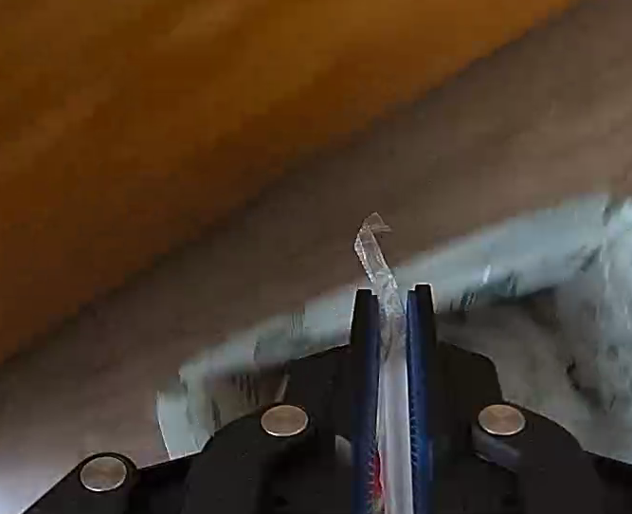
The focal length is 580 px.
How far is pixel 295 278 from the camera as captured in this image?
430 millimetres

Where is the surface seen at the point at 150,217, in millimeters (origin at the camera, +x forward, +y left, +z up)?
(326, 95, 20)

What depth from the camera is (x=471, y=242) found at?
20.0 centimetres

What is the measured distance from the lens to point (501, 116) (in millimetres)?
422

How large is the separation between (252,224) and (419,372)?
0.355 metres

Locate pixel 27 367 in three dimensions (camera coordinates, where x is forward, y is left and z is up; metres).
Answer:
(0.451, 0.246, -0.101)

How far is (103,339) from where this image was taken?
0.445m

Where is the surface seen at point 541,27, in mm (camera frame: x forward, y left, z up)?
(427, -184, 185)

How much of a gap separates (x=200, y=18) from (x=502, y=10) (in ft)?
0.702

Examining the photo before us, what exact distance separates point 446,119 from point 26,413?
425mm

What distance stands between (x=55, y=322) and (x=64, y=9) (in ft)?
1.044

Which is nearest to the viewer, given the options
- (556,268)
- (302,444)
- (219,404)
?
(302,444)

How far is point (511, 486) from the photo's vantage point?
72mm

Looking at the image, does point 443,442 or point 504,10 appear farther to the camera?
point 504,10

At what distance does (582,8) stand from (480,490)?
47.0 cm

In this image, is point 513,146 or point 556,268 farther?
point 513,146

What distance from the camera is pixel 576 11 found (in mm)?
424

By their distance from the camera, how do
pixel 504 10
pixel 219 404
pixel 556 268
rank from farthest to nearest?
pixel 504 10
pixel 219 404
pixel 556 268

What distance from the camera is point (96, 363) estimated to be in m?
0.443

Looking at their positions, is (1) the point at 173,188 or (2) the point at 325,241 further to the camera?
(2) the point at 325,241

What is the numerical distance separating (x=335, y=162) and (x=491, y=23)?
15.9cm

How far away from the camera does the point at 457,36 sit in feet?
1.058

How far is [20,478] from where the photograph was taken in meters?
0.440
